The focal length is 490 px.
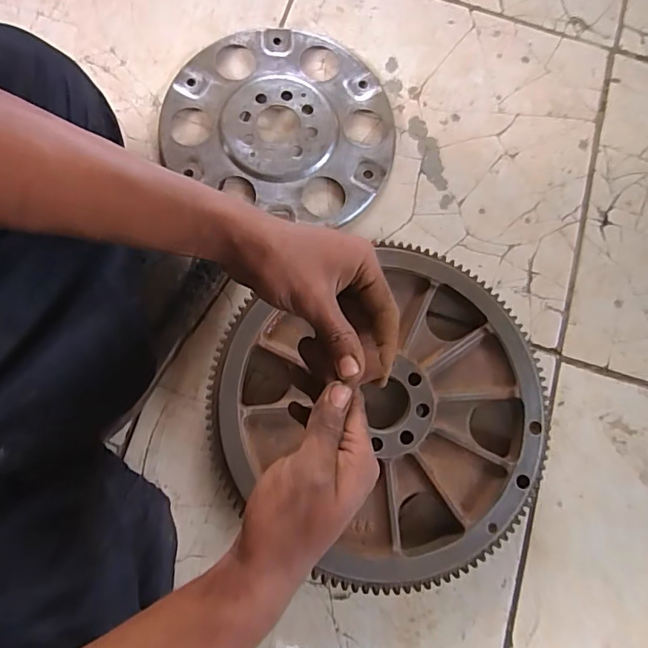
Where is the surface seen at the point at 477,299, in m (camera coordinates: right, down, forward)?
(0.152, -0.025, 0.492)

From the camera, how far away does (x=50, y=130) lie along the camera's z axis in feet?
0.946

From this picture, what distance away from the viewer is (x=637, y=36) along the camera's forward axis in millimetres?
623

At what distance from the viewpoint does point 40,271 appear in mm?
337

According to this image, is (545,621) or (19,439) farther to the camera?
(545,621)

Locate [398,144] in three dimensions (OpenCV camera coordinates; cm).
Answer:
(8.6, -21.1, 56.9)

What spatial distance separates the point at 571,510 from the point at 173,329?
43.2cm

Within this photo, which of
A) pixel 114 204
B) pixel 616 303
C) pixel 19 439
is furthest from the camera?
pixel 616 303

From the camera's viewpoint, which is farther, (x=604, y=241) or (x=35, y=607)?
(x=604, y=241)

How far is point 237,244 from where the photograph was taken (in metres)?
0.312

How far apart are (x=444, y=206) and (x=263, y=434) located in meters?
0.324

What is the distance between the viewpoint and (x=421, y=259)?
1.626ft

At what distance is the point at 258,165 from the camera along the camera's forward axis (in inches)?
21.17

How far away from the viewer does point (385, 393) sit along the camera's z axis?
0.512 metres

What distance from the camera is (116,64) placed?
555 millimetres

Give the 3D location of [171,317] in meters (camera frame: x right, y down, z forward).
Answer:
(-0.151, -0.007, 0.472)

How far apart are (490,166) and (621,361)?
25.8 centimetres

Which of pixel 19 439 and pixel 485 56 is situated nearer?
pixel 19 439

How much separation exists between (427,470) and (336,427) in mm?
199

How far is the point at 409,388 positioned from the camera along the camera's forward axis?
1.550ft

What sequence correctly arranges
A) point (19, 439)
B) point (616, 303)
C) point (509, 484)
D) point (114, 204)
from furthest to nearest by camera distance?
1. point (616, 303)
2. point (509, 484)
3. point (19, 439)
4. point (114, 204)

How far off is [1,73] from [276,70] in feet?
1.066

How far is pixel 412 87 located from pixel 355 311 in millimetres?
381
